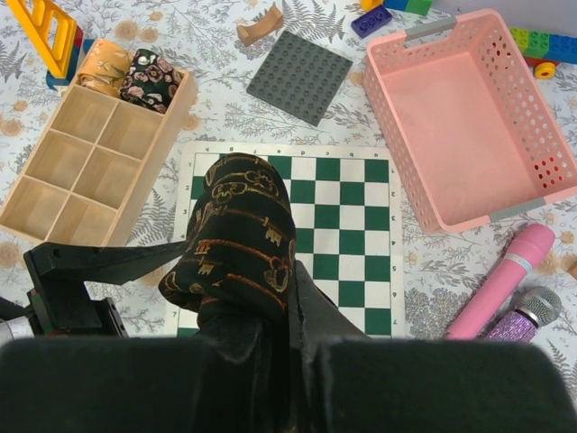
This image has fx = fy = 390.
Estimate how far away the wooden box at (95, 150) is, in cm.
53.5
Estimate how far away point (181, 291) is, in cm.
10.2
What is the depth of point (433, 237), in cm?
57.3
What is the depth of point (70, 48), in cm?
58.6
